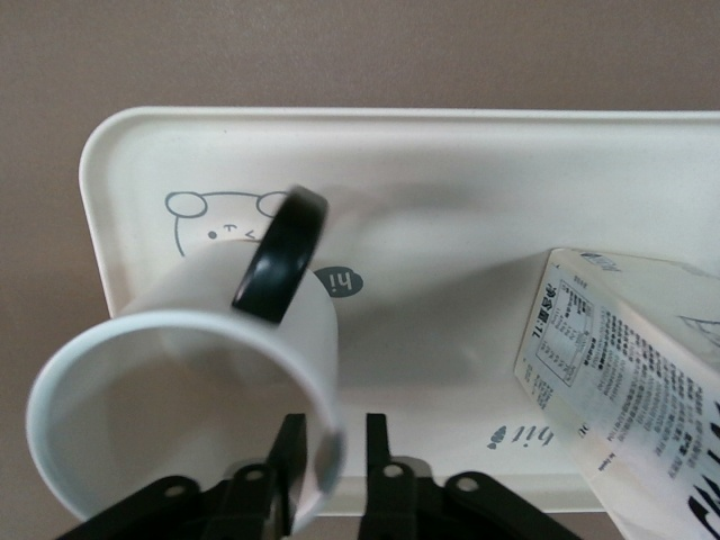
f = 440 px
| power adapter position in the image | Not visible. |
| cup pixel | 169,371 |
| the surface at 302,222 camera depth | 122 millimetres. |
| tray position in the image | 450,169 |
